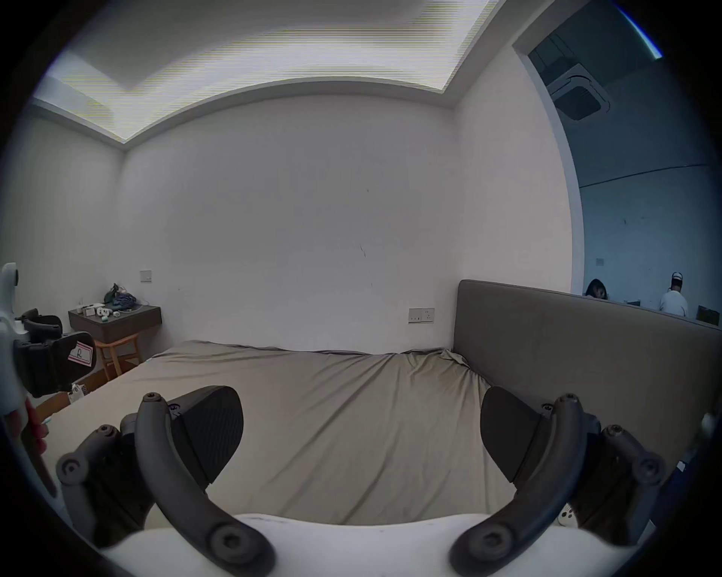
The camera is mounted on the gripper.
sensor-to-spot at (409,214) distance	1.28 metres
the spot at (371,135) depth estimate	1.20 metres
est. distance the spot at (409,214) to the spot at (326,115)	0.93 metres
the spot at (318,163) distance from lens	1.20 metres
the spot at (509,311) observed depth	0.81 metres
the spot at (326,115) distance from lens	1.16 metres
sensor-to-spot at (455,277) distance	1.35 metres
